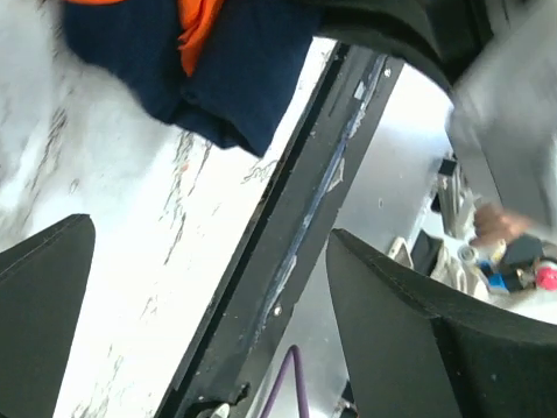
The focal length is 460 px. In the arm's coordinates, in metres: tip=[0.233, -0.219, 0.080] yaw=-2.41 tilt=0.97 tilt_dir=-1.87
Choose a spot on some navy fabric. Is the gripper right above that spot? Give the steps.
Navy fabric: at (234, 101)
Spot straight below the gripper: (77, 185)
Gap right in the picture ≈ 0.051 m
Gap up in the picture ≈ 0.031 m
Picture right, in the arm's axes = (cos(yaw), sin(yaw)) = (cos(-2.41), sin(-2.41)) = (-0.744, -0.668)
Picture up, in the arm's axes = (-sin(yaw), cos(yaw)) = (0.668, -0.744)
Move = gap right × picture right + gap up × picture up = 0.051 × (-0.744, -0.668) + 0.031 × (0.668, -0.744) = (-0.017, -0.057) m
Target = tip + move = (0.233, -0.219) + (-0.017, -0.057) = (0.216, -0.276) m
Distance to move = √((-0.017)² + (-0.057)²) = 0.059 m
Lined up (within 0.02 m)? 0.059 ≥ 0.02, so no
